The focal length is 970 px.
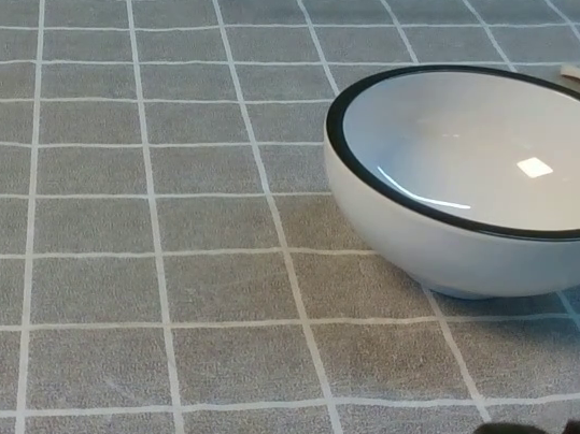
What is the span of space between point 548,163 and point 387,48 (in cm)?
16.2

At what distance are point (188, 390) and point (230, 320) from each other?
0.120ft

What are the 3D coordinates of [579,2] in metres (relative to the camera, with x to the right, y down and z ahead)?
(0.165, -0.123, 0.592)

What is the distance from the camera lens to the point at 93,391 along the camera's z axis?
0.298m

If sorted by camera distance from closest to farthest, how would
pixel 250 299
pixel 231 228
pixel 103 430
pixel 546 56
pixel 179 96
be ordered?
pixel 103 430 < pixel 250 299 < pixel 231 228 < pixel 179 96 < pixel 546 56

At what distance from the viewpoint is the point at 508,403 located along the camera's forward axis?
0.321 m

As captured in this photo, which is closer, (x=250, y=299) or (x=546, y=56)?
(x=250, y=299)

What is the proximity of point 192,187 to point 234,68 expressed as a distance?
0.109 m

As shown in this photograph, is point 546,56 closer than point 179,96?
No

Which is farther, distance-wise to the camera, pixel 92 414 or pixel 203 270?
pixel 203 270

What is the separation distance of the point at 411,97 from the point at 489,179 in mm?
43

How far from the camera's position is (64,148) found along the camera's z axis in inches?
16.02

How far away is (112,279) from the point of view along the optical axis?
343mm

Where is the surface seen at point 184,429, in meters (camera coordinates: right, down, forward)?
(-0.032, 0.065, 0.291)

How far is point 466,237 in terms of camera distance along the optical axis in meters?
0.307

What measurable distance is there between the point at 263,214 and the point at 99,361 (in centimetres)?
10.4

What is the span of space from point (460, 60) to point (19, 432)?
1.068 ft

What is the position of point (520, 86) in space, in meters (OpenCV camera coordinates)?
(0.087, -0.050, 0.389)

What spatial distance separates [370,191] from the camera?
1.043 ft

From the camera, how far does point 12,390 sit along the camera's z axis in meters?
0.294

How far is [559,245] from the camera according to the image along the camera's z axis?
1.004 feet

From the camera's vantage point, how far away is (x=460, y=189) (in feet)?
1.240

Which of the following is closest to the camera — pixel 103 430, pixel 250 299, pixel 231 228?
pixel 103 430
